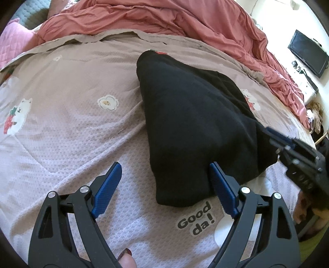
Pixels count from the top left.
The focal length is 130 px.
Query: What is the Euclidean distance between the printed bedspread at pixel (72, 134) and the folded black garment at pixel (195, 124)?
Result: The distance is about 0.152 metres.
Query: What is the Euclidean distance between the surface at (233, 36) and the surface at (125, 217)?
Result: The distance is about 0.799 metres.
Query: What is the Euclidean distance between the surface at (134, 183) and the surface at (229, 49)?
Result: The distance is about 0.630 metres.
